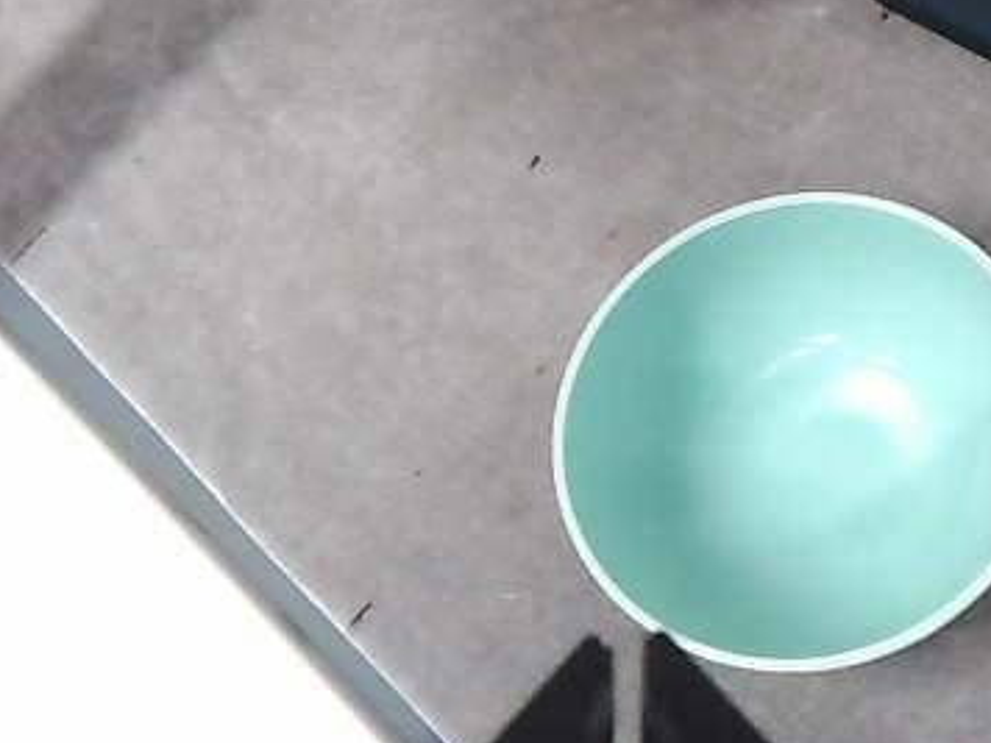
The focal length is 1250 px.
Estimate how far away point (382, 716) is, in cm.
36.7
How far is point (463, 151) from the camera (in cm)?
43.3
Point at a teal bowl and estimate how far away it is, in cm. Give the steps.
Position in the image: (803, 427)
Endpoints: (804, 193), (804, 672)
Apparent size = 672 - 193 = 479 px
Real size ~ 12.2 cm
Distance = focal length * real size / apparent size = 1250 * 12.2 / 479 = 31.8 cm
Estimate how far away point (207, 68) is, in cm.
49.4
